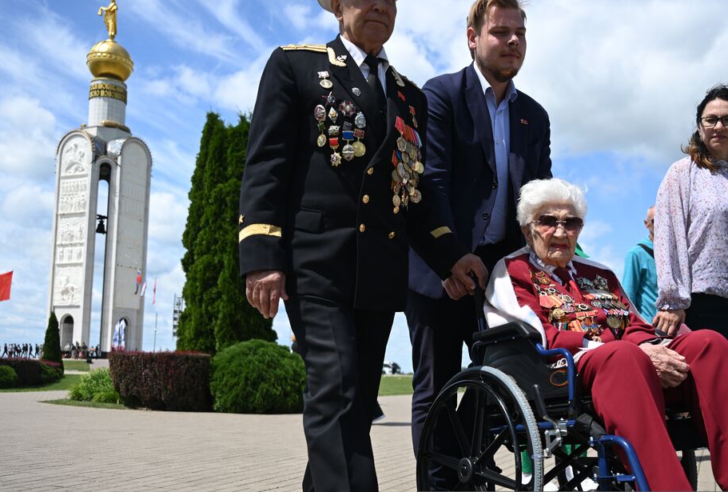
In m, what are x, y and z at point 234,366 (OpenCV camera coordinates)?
(-2.34, 2.19, 14.15)

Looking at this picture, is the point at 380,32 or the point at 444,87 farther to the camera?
the point at 444,87

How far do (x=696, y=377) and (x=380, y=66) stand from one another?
1735 millimetres

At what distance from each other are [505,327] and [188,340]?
14.5 m

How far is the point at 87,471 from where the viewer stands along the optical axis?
609 centimetres

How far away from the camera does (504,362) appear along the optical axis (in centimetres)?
292

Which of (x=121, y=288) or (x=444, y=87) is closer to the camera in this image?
(x=444, y=87)

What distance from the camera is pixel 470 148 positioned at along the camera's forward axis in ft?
12.4

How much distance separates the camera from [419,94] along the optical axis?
346 cm

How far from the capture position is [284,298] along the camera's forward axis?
2.98 meters

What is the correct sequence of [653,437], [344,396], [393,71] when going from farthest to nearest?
[393,71]
[344,396]
[653,437]

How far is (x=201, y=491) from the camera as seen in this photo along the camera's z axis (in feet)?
17.0

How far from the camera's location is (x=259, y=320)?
16.6 m

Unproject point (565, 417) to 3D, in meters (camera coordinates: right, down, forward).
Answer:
(0.70, 0.60, 2.64)

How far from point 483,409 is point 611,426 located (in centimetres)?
63

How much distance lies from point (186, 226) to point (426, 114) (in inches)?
586

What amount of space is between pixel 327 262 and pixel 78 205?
61347mm

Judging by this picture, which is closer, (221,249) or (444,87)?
(444,87)

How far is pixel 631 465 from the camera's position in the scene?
7.49 ft

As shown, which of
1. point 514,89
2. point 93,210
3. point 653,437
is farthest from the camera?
point 93,210

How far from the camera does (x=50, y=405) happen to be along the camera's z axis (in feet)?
50.2

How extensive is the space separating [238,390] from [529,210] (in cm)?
1130

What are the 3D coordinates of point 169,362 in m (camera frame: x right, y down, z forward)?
(-3.56, 2.14, 14.46)
